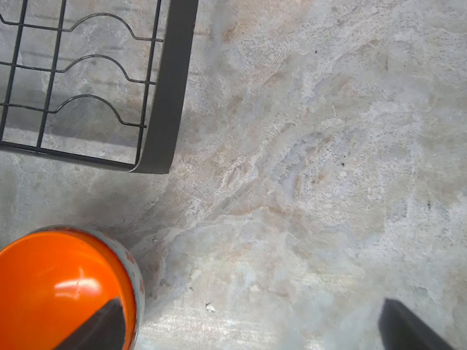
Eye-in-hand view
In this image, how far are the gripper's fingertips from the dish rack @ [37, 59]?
307 mm.

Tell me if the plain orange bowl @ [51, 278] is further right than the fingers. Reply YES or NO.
NO.

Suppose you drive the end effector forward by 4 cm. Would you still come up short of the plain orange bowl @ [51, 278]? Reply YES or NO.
YES.

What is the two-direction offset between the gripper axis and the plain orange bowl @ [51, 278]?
Left by 158 mm, down by 88 mm.

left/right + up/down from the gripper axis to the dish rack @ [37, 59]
Left by 208 mm, up by 50 mm.

